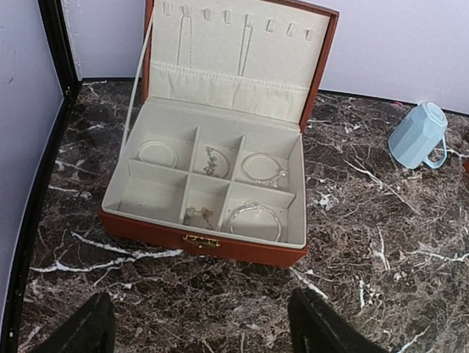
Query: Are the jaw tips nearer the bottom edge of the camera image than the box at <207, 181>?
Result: yes
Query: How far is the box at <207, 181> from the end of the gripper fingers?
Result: 26.8 centimeters
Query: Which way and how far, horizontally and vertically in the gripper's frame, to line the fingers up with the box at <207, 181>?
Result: right by 1.1 centimeters and down by 9.1 centimeters
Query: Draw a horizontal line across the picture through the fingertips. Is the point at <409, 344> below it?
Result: yes
